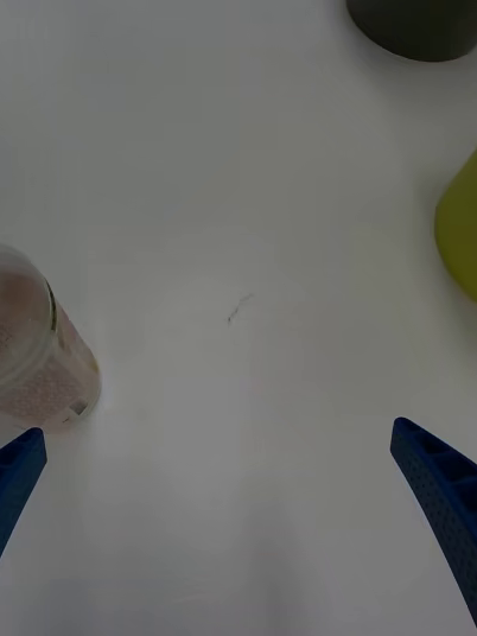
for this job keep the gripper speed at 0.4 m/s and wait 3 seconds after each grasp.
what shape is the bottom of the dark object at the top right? rounded, like a cylinder's edge
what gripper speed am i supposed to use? 0.4 m/s
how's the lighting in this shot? pretty dim
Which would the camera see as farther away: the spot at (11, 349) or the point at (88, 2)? the point at (88, 2)
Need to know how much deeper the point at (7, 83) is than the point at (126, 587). approx. 107 mm
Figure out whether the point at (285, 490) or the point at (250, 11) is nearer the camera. the point at (285, 490)
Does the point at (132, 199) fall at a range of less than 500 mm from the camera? yes
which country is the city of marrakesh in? marrakesh is in morocco.
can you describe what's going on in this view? a gripper with two blue fingers is over a mostly empty pale surface. there's a clear container with something pinkish in it on the left, and a dark rounded object and a yellow-green one are partly in view on the right. a small dark mark sits near the middle of the surface.
